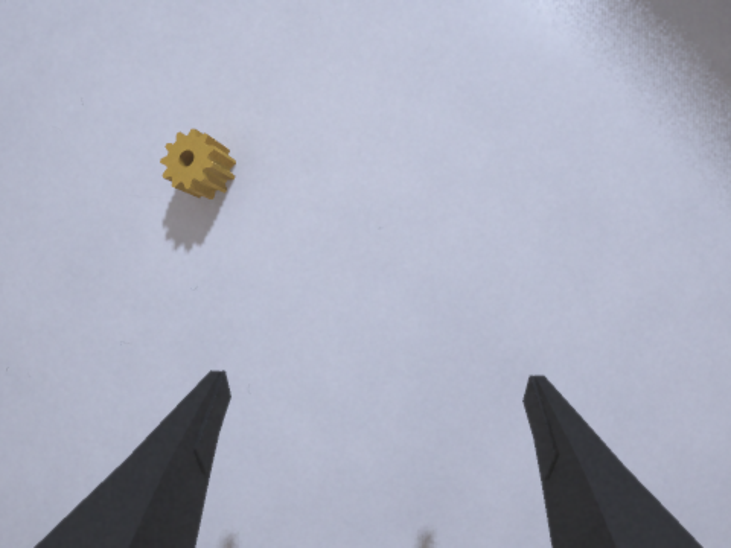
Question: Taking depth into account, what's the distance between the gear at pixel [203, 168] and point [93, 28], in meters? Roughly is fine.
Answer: I get 0.13m.

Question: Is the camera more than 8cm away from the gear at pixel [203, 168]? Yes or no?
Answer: yes

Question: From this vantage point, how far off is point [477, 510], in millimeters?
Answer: Its depth is about 173mm.

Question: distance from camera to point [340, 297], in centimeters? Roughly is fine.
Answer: Roughly 19cm from the viewpoint.

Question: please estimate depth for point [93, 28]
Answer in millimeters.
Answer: Maybe 216mm.

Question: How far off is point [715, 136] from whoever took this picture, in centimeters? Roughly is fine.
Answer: Around 16cm.

